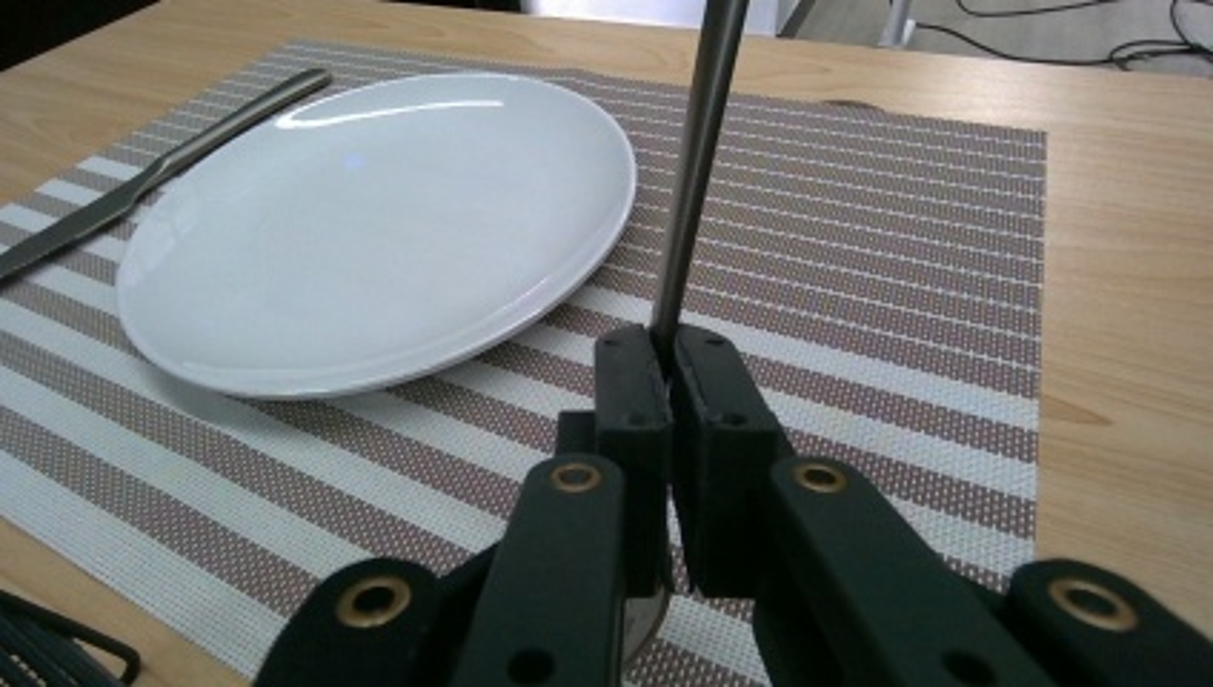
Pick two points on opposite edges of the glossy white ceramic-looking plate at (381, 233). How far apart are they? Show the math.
True size ≈ 19.3 cm
Edges: (120, 309), (632, 163)
Apparent size = √((632 - 120)² + (309 - 163)²) = 532 px
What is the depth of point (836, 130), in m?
0.277
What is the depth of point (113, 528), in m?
0.179
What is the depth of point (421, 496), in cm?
17.6
